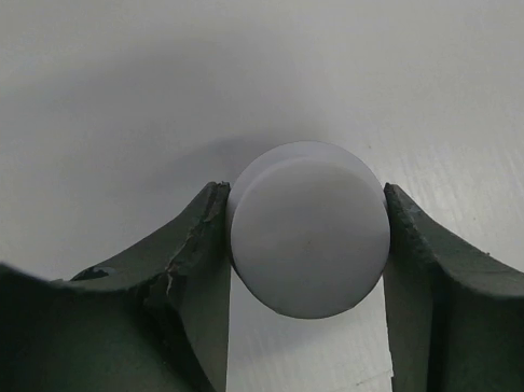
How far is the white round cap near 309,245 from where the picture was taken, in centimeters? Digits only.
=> 10.1
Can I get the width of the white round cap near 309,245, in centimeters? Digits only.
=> 3.8
